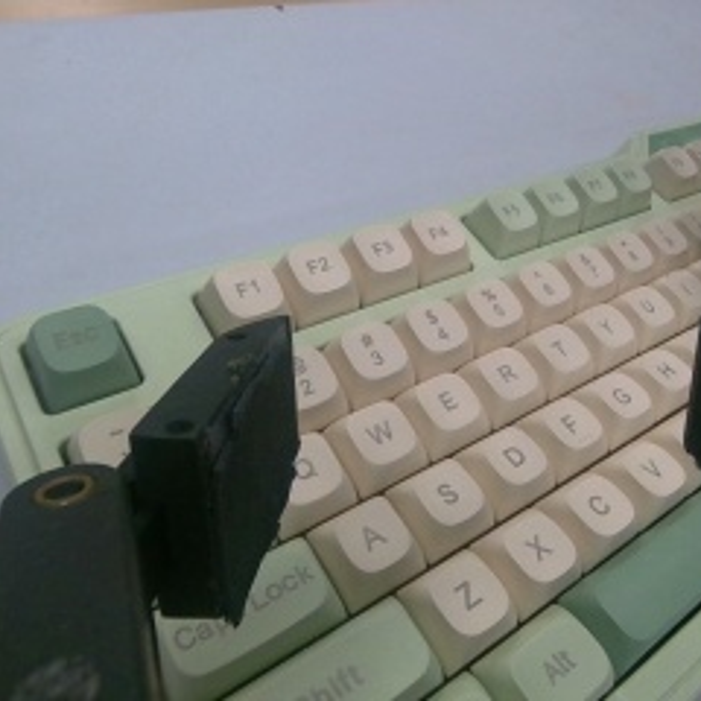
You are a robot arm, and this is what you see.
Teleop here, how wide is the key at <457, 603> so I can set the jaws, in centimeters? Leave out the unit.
1.7
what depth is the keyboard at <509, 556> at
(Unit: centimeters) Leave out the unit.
12.7
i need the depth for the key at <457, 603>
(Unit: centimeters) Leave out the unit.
11.7
